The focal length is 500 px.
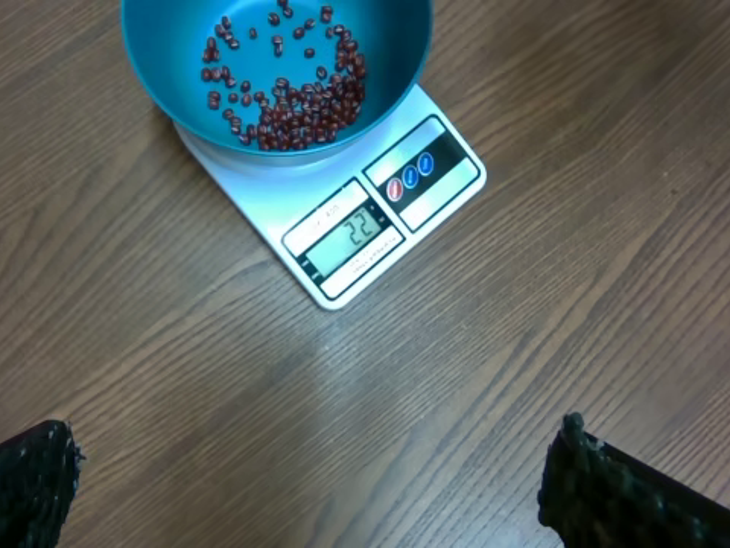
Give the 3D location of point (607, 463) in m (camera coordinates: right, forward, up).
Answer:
(0.038, 0.081, -0.030)

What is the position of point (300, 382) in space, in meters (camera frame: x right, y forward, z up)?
(-0.045, 0.335, -0.074)

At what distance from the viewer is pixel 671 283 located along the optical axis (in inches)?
15.04

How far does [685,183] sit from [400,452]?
0.294m

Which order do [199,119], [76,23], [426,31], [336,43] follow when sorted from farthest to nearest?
[76,23], [336,43], [199,119], [426,31]

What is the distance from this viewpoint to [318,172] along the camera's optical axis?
1.090 ft

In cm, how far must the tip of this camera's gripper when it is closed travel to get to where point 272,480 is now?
25.6

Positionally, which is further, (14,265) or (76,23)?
(76,23)

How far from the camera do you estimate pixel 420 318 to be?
13.89 inches

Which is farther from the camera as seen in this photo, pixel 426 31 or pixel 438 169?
pixel 438 169

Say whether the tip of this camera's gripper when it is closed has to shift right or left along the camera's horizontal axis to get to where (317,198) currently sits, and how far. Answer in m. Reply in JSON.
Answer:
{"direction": "left", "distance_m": 0.023}

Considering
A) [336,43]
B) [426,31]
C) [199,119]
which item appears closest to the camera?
[426,31]

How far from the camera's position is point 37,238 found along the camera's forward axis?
0.324 m

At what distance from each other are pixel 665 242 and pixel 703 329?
6.8 cm

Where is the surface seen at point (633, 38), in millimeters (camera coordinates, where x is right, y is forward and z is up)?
(210, 407, 185)

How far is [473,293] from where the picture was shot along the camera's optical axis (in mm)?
361

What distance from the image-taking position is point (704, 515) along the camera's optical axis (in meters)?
0.065

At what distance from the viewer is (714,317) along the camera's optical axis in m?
0.383

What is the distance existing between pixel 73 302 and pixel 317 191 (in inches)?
7.24

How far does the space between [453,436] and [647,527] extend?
284mm

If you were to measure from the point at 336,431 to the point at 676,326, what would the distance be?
25.7 cm

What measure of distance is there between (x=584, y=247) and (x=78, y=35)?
1.337ft

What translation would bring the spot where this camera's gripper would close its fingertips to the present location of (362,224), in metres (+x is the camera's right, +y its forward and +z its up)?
(0.007, 0.243, 0.068)

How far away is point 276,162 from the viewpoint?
0.274 m

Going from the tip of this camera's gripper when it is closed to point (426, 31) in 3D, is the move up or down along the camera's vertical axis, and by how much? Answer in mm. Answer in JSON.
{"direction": "up", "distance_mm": 167}

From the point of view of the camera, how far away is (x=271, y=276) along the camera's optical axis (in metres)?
0.342

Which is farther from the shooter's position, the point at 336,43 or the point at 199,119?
the point at 336,43
